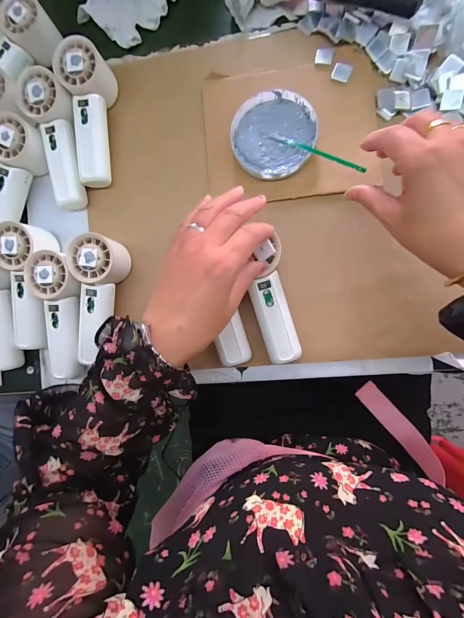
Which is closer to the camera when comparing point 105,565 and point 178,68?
point 105,565

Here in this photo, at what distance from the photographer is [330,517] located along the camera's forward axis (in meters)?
0.212

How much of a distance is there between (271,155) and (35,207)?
32.8cm

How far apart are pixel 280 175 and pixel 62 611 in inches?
16.30

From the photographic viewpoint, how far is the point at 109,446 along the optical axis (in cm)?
24.7

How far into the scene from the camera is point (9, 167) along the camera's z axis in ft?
1.183

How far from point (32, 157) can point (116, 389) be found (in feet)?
1.080

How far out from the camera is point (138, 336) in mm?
222

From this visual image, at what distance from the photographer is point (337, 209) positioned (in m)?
0.332

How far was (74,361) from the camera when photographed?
0.354m

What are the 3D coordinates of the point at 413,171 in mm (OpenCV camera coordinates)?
(139, -106, 218)

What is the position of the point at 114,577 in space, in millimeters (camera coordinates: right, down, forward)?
(-86, 196, 208)

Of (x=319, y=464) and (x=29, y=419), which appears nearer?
(x=319, y=464)

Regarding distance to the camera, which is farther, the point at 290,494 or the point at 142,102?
the point at 142,102

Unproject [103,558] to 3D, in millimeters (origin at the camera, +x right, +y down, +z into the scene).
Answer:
(-95, 185, 210)

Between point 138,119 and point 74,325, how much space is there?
0.917 feet

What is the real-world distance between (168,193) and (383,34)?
0.316 m

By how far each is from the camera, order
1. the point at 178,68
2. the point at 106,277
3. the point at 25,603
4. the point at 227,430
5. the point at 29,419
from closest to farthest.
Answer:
the point at 25,603 → the point at 29,419 → the point at 106,277 → the point at 178,68 → the point at 227,430

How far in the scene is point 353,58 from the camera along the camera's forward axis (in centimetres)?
34.1

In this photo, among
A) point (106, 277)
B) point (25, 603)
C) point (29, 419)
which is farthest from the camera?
point (106, 277)

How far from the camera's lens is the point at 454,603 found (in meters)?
0.156

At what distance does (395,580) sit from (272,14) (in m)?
0.590

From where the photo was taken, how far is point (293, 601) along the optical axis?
0.524 feet
